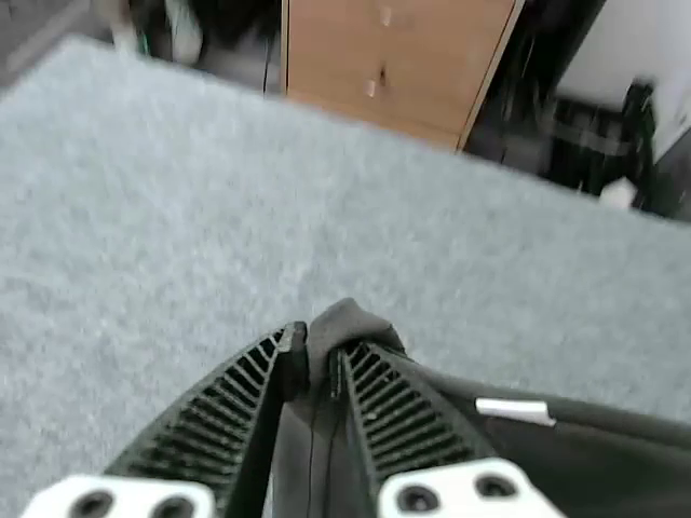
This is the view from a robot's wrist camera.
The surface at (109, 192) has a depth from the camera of 52.9 centimetres.
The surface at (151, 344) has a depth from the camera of 42.4 centimetres.
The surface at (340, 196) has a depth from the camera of 53.2 centimetres.
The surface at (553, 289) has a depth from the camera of 46.9 centimetres.
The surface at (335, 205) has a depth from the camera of 52.4 centimetres.
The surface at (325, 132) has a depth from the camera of 59.2 centimetres.
